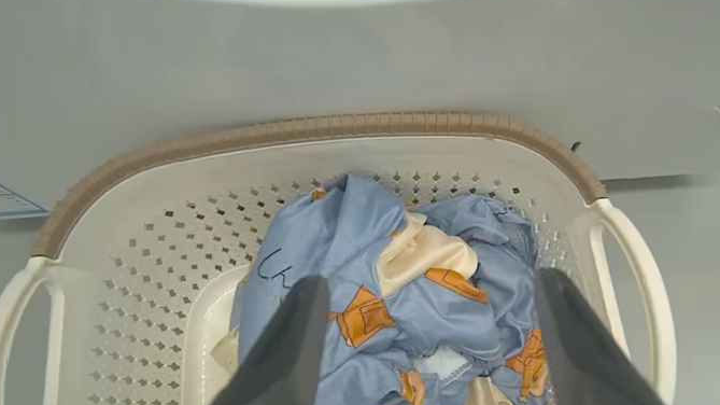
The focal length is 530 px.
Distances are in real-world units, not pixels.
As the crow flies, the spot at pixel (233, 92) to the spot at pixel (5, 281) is 27 cm.
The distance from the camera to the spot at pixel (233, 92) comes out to 26 cm.
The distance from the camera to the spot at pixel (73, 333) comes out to 28 cm.
